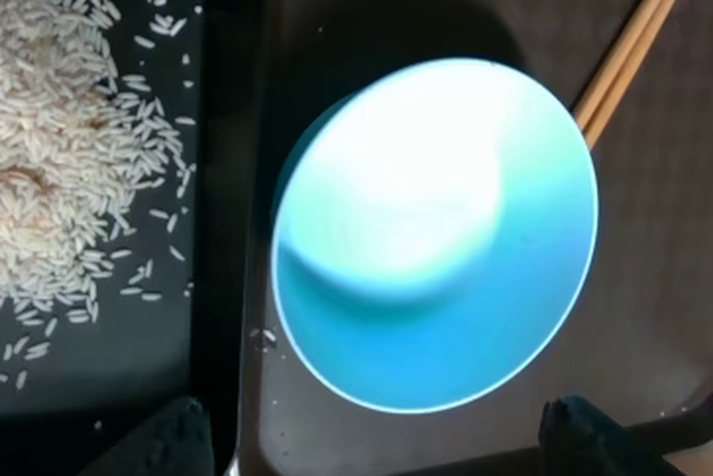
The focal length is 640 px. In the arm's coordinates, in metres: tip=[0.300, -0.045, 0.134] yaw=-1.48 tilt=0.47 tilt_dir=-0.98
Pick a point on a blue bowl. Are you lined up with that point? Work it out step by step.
Blue bowl: at (438, 211)
Spot straight below the gripper: (206, 216)
Gap right in the image: about 0.090 m
Gap up in the image: about -0.007 m
Image right, in the arm's axes = (cos(yaw), sin(yaw)) = (cos(-1.48), sin(-1.48)) = (0.091, -0.996)
Image up, in the arm's axes = (-sin(yaw), cos(yaw)) = (0.996, 0.091)
Move = gap right * image right + gap up * image up = 0.090 * (0.091, -0.996) + (-0.007) * (0.996, 0.091) = (0.001, -0.090) m
New position = tip + move = (0.300, -0.045) + (0.001, -0.090) = (0.301, -0.135) m
Length of the move = sqrt(0.001^2 + (-0.090)^2) = 0.090 m
Lined up (within 0.02 m)? 0.090 >= 0.02, so no
